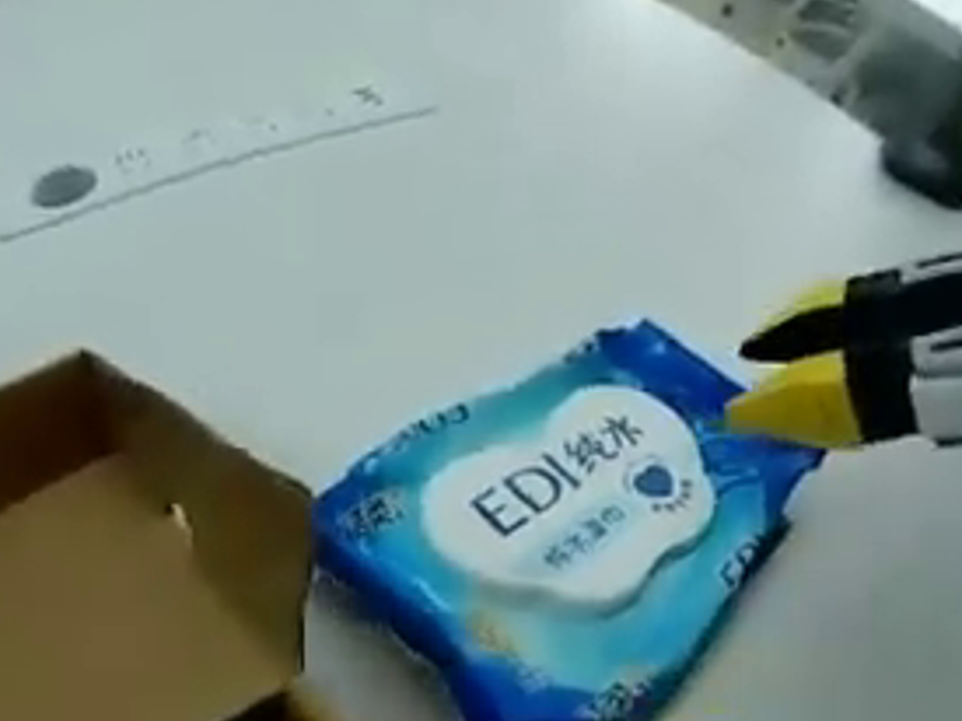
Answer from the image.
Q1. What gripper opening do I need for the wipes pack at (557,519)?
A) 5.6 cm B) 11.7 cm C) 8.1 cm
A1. B

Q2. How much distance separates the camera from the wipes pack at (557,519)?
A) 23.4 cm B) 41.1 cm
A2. A

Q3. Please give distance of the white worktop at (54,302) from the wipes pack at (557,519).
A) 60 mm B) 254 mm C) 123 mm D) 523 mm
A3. B

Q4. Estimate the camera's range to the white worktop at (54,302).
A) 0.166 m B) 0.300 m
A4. B

